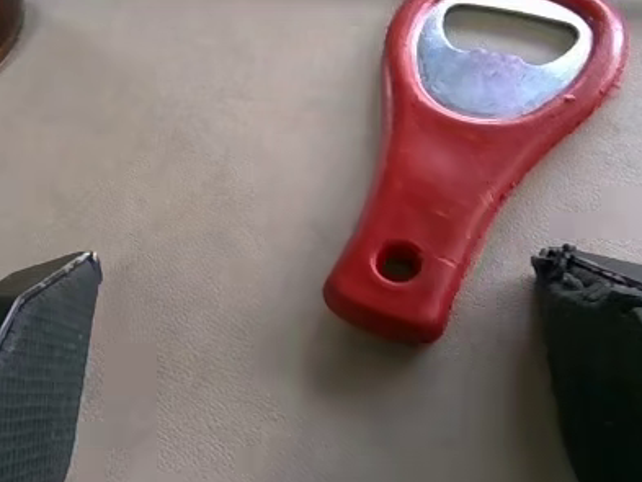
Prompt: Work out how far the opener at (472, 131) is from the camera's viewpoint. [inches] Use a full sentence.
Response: Looking through the camera, the opener at (472, 131) is about 4.6 in away.

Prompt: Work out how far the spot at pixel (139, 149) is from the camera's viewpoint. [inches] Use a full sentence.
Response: Looking through the camera, the spot at pixel (139, 149) is about 5.1 in away.

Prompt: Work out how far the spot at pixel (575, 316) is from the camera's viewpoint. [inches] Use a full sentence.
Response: Looking through the camera, the spot at pixel (575, 316) is about 3.5 in away.

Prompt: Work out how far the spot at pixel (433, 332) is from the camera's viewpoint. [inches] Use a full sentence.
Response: Looking through the camera, the spot at pixel (433, 332) is about 3.9 in away.

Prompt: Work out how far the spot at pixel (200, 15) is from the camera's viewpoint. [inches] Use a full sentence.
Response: Looking through the camera, the spot at pixel (200, 15) is about 5.9 in away.

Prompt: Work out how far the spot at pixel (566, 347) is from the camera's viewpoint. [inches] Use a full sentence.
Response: Looking through the camera, the spot at pixel (566, 347) is about 3.6 in away.

